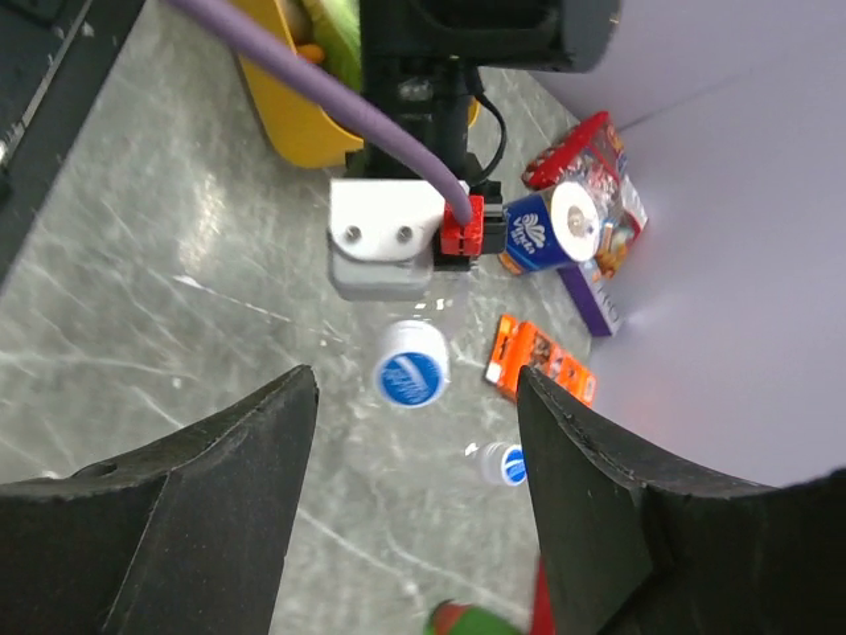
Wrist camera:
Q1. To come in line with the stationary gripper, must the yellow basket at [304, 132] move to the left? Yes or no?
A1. No.

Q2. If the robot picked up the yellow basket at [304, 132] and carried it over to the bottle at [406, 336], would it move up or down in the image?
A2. down

